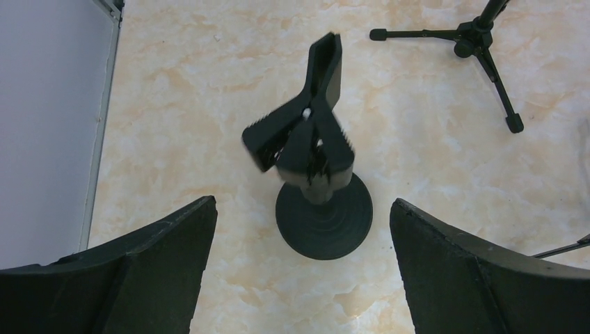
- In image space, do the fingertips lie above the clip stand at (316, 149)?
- no
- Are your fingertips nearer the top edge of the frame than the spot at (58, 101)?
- no
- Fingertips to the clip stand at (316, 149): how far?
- 32 mm
